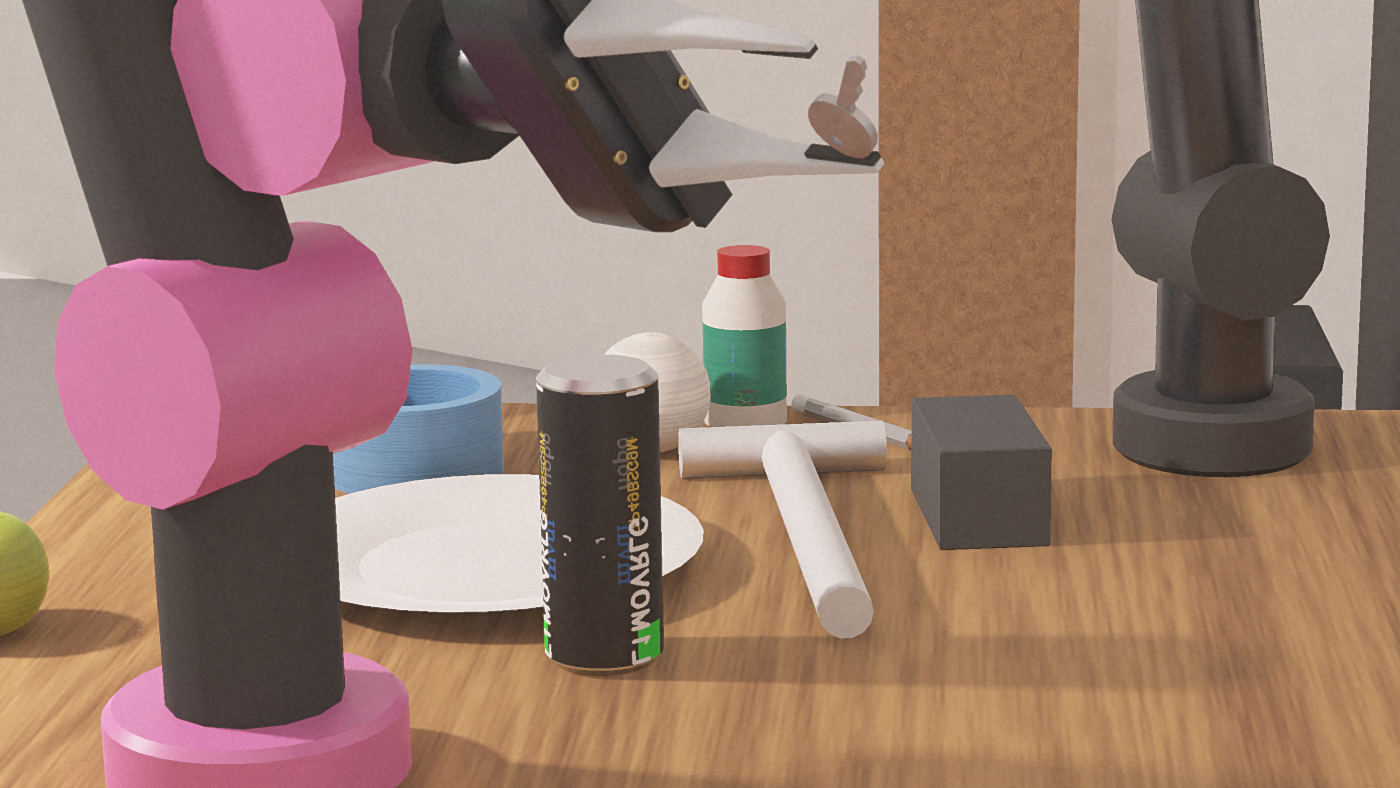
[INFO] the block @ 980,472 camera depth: 1.40 m
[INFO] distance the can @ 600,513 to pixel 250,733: 0.20 m
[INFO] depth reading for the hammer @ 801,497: 1.42 m
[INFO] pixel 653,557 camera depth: 1.25 m
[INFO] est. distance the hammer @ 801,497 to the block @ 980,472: 0.09 m
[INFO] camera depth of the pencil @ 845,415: 1.62 m
